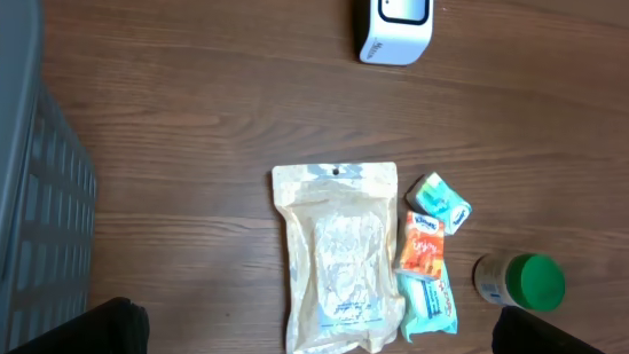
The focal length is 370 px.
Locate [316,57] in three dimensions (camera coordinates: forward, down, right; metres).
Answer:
(0.510, -0.161, 0.003)

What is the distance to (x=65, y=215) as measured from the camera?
27.0 cm

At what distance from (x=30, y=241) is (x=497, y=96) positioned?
601mm

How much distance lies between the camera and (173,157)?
0.434 metres

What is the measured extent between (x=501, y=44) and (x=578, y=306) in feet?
1.382

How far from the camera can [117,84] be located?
1.425 ft

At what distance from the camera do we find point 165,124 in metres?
0.439

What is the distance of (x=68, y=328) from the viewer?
0.072 m

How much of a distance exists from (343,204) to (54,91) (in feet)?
1.146

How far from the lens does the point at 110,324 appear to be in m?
0.083

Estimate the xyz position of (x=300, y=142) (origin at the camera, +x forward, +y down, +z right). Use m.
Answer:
(0.479, -0.043, -0.018)

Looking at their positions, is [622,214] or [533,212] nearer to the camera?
[533,212]

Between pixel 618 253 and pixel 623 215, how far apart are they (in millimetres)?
66

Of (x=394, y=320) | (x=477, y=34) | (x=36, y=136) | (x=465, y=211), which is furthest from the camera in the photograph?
(x=477, y=34)

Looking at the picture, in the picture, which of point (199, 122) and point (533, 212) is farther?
point (533, 212)

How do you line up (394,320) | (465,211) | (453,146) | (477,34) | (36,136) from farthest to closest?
1. (477,34)
2. (453,146)
3. (465,211)
4. (394,320)
5. (36,136)

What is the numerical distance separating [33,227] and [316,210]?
28.1 centimetres

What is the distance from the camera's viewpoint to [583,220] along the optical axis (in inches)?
22.59

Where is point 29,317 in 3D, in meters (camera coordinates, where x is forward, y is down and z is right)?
(0.204, 0.079, -0.160)

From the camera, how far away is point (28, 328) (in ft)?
0.669

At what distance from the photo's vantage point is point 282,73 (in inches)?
19.35

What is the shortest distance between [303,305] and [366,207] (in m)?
0.136
